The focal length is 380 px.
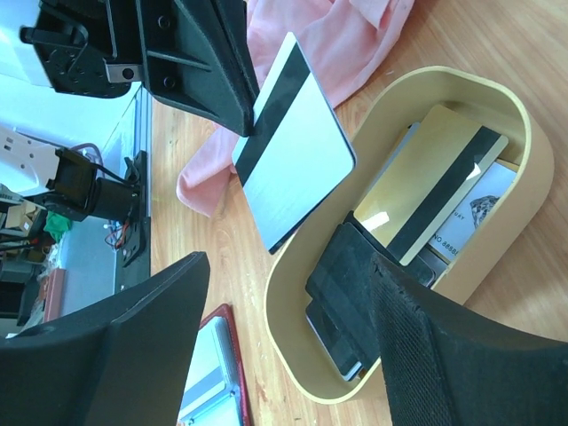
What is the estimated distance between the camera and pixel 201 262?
0.457 ft

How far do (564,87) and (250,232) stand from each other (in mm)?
266

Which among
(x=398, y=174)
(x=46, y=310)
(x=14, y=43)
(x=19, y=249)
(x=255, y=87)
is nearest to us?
(x=255, y=87)

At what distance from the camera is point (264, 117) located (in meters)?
0.158

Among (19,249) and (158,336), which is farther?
(19,249)

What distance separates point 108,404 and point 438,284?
137 millimetres

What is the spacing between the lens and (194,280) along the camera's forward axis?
0.436ft

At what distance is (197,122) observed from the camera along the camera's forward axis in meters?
0.534

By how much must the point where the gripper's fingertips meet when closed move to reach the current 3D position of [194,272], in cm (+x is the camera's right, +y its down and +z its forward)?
(-3.1, 0.2, -1.7)

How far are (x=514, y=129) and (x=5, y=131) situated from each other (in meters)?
0.528

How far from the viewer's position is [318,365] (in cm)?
23.7

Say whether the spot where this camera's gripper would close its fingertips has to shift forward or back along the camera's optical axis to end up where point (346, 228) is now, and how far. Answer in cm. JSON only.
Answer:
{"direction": "forward", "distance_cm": 10.1}

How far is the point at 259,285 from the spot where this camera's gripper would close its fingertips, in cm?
19.7

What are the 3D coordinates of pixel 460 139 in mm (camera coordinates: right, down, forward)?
(98, -41, 207)

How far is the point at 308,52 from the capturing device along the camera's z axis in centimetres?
30.3

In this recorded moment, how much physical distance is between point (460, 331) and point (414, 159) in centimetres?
16.8

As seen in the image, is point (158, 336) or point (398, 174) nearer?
point (158, 336)

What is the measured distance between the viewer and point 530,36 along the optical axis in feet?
0.671

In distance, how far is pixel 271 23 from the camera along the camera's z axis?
35.9cm

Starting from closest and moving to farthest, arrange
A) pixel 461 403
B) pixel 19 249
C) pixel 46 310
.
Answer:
pixel 461 403 < pixel 46 310 < pixel 19 249

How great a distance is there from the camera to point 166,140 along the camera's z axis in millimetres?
612

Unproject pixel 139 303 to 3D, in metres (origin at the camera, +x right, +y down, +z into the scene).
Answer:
(-0.035, 0.022, 0.093)

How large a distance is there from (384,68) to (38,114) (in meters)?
0.792

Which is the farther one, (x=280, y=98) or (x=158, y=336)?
(x=280, y=98)

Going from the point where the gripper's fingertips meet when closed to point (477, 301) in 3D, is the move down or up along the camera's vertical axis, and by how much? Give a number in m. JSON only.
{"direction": "down", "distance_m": 0.027}

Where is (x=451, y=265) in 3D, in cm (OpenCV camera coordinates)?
(7.3, 2.3, 16.3)

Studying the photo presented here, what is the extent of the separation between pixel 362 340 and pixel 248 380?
0.141 meters
